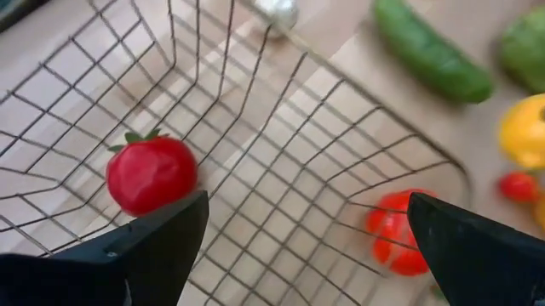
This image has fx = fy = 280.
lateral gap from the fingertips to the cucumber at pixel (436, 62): 16.2 centimetres to the right
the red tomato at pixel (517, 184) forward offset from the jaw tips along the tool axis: 17.2 centimetres
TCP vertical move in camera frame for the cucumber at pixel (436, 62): up
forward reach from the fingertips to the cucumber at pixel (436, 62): 21.3 centimetres
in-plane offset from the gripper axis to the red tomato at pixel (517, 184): 25.2 centimetres to the right and 7.4 centimetres down
